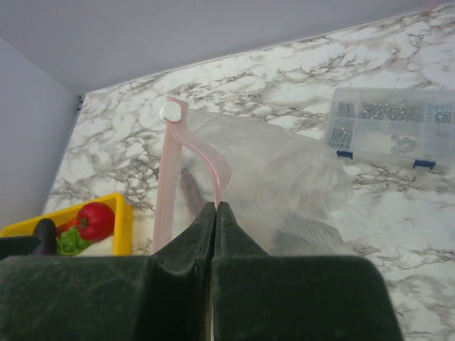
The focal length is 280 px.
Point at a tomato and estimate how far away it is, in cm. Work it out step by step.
Pixel: (95, 217)
Endpoints: (95, 202), (95, 241)
Size in pixels = 241 - 202 = 39 px
Actual size ≈ 7.9 cm
Depth = focal length × actual size / size in pixels = 280 × 7.9 / 39 = 56.7 cm
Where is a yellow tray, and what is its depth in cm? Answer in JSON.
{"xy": [122, 246], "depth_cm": 56.3}
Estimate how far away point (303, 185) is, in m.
0.307
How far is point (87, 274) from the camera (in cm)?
3.3
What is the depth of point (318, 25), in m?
0.648
